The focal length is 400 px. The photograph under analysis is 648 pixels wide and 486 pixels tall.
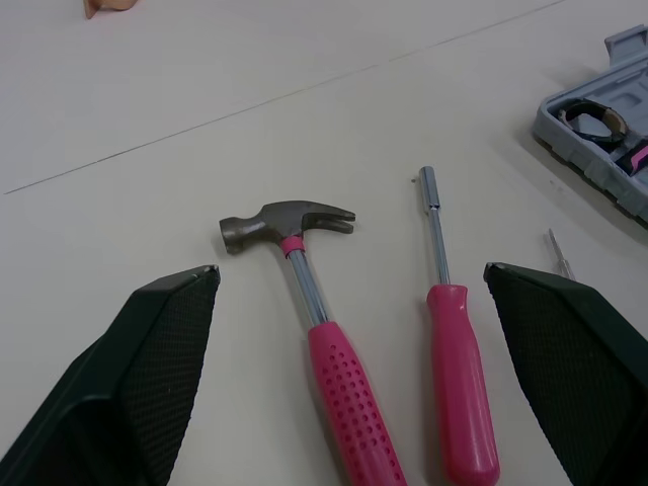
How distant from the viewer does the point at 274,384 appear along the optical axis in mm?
182

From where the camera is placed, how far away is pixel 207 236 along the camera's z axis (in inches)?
9.10

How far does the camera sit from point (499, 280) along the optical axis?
9.7cm

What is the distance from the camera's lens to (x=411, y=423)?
0.172 metres

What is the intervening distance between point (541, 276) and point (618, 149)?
0.734ft

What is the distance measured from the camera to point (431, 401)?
17.7 centimetres

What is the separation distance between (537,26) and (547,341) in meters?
0.394

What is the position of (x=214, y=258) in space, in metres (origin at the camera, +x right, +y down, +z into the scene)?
(-0.059, 0.008, 0.222)

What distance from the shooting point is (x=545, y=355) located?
77 mm

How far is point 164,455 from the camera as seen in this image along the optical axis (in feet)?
0.228

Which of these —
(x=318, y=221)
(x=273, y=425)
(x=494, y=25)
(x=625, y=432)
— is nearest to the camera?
(x=625, y=432)

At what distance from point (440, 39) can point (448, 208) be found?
0.200m

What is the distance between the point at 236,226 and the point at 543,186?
191 millimetres

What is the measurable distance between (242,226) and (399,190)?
3.98 inches

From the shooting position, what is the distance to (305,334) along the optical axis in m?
0.196

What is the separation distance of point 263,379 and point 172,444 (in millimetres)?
113

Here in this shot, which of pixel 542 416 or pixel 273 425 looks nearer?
pixel 542 416

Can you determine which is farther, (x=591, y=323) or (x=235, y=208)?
(x=235, y=208)

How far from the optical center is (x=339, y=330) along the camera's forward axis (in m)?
0.185

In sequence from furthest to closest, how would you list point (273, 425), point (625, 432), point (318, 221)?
point (318, 221) > point (273, 425) > point (625, 432)

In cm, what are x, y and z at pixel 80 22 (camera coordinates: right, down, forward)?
(-22.7, -21.0, 37.4)

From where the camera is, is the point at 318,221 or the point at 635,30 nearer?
the point at 318,221

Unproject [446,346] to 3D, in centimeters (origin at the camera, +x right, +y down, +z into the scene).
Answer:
(5.7, 4.6, 17.9)
